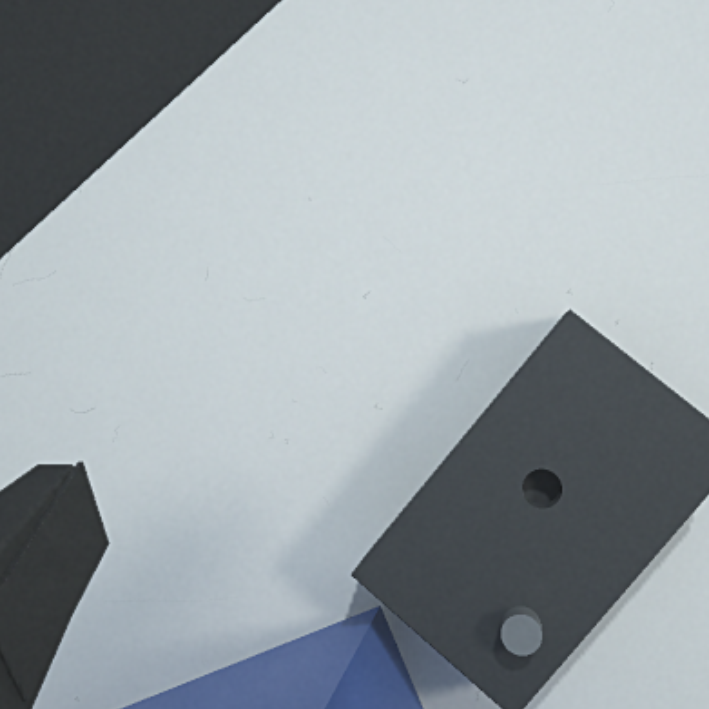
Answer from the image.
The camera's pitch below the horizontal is 77°.
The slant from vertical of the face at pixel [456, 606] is 90°.
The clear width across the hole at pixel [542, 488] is 0.4 inches.
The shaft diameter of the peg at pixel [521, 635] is 0.4 inches.
